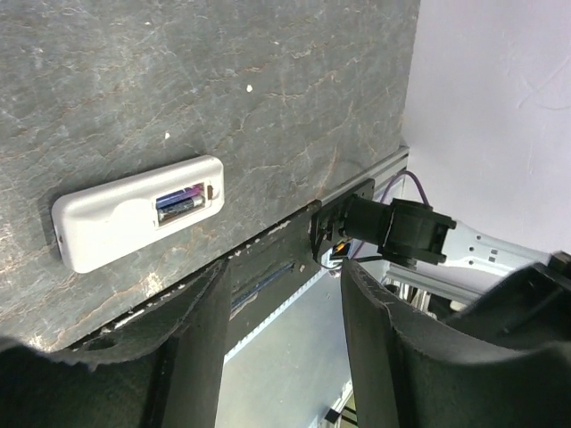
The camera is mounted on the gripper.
<question>Tell me the distance from the viewpoint to the spot at pixel (335, 47).</question>
<answer>44.9 cm.</answer>
<question>Tell me the distance from the viewpoint to the spot at pixel (554, 226).</question>
<answer>70.3 cm.</answer>
<question>Tell me the distance from the viewpoint to the spot at pixel (331, 83).</question>
<answer>46.3 cm.</answer>
<question>Tell me the distance from the viewpoint to the spot at pixel (411, 150).</question>
<answer>80.5 cm.</answer>
<question>Tell me the distance from the viewpoint to the spot at pixel (310, 187).</question>
<answer>48.8 cm.</answer>
<question>Tell me the distance from the viewpoint to the spot at pixel (411, 98).</question>
<answer>76.4 cm.</answer>
<question>Please report the distance between the lens and the spot at pixel (521, 193).</question>
<answer>71.5 cm.</answer>
<question>Find the distance between the spot at pixel (335, 47) and the spot at pixel (331, 83).</question>
<answer>4.0 cm.</answer>
